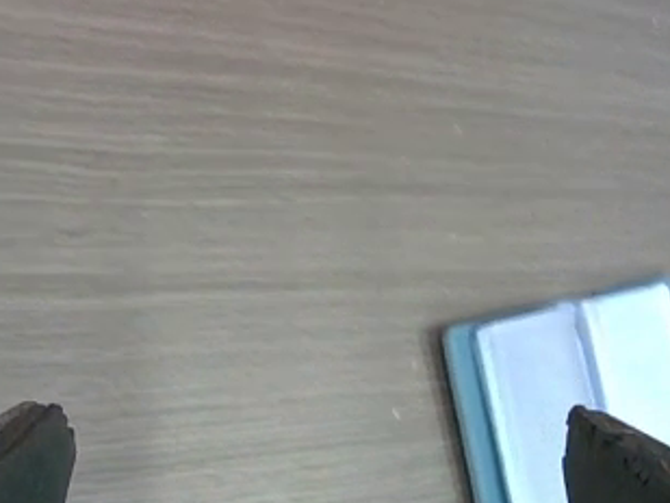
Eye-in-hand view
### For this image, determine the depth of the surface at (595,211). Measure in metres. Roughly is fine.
Depth: 0.43 m.

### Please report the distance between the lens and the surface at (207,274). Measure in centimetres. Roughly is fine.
Somewhere near 32 cm.

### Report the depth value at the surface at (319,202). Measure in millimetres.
Roughly 354 mm from the viewpoint.

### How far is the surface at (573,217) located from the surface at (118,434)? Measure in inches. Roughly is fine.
Estimated: 10 in.

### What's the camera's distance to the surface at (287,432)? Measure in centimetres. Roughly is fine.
Approximately 33 cm.

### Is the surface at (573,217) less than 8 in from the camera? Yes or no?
No.

